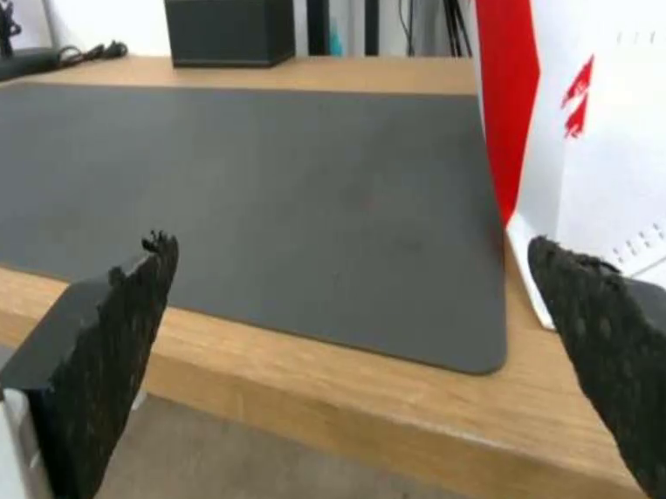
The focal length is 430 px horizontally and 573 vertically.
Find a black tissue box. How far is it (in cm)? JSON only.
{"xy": [220, 27], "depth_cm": 74.6}
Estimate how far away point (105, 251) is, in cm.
26.7
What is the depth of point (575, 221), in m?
0.183
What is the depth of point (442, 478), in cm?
16.3
